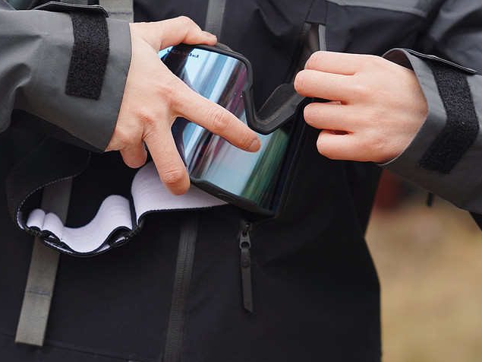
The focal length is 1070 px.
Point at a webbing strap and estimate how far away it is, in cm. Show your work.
Pixel: (42, 272)
Opposite edges: (27, 343), (60, 181)
Size in the image = sqrt((60 - 27)**2 + (343 - 181)**2) = 165 px
Actual size ~ 13.3 cm
Distance from the camera = focal length * actual size / size in the image = 1070 * 13.3 / 165 = 86.2 cm
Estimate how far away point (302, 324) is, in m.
0.892
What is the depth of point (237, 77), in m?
0.810
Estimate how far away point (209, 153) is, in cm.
81.5
